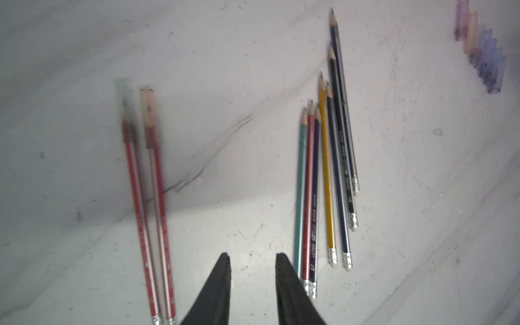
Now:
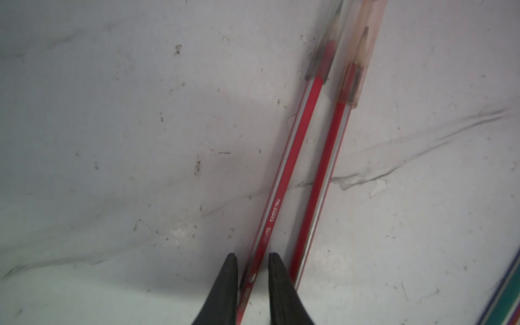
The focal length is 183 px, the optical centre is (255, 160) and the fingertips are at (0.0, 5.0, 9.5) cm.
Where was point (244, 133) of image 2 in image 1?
[102, 185]
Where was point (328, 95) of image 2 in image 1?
[144, 146]
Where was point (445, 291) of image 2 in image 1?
[266, 223]
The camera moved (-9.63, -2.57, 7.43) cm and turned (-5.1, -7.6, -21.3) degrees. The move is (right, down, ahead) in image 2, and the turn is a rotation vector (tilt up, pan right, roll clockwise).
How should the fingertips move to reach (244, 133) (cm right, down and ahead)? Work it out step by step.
In image 1: (102, 185)
Lens distortion: small
Corrected for the turn = (102, 185) rotated by (5.1, 7.6, 21.3) degrees = (142, 119)
Parallax in x = 142 − 244 = -102 px
Pixels from centre = 142 − 255 = -113 px
Depth = (focal length × move right − pixels from centre × move ahead) / parallax = (183 × (-9.63) − (-113) × 7.43) / (-102) = (-1762.29 − (-839.59)) / (-102) = -922.7 / (-102) = 9.0 cm
Right of the camera = (x − centre x) × depth / focal length = (244 − 255) × 9.0 / 183 = -0.5 cm
Down from the camera = (y − centre y) × depth / focal length = (133 − 160) × 9.0 / 183 = -1.3 cm
From the fingertips = (right, down, depth) − fingertips = (-0.5, -1.3, 9.0) − (0.0, 5.0, 9.5) = (-0.5, -6.3, -0.5) cm
Would closing now pinch that exact spot? no
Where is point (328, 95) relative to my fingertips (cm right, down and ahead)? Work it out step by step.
In image 1: (144, 146)
Lens distortion: small
Corrected for the turn = (144, 146) rotated by (5.1, 7.6, 21.3) degrees = (187, 98)
Parallax in x = 187 − 328 = -141 px
Pixels from centre = 187 − 255 = -68 px
Depth = (focal length × move right − pixels from centre × move ahead) / parallax = (183 × (-9.63) − (-68) × 7.43) / (-141) = (-1762.29 − (-505.24)) / (-141) = -1257.05 / (-141) = 8.9 cm
Right of the camera ≈ 3.6 cm
Down from the camera ≈ -3.0 cm
From the fingertips = (right, down, depth) − fingertips = (3.6, -3.0, 8.9) − (0.0, 5.0, 9.5) = (3.6, -8.0, -0.6) cm
Would closing now pinch that exact spot? no
